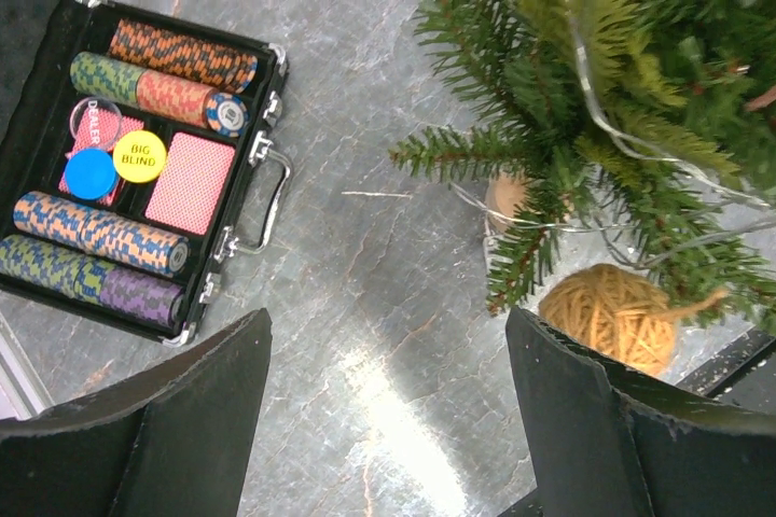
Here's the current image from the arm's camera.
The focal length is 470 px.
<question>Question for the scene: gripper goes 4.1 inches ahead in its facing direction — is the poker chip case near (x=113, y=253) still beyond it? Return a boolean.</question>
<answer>True</answer>
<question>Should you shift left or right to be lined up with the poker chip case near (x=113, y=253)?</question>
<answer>left</answer>
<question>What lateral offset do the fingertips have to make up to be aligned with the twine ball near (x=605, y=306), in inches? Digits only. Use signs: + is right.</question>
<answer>3.3</answer>
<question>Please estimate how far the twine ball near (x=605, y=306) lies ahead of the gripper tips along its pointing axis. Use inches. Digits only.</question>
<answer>0.8</answer>
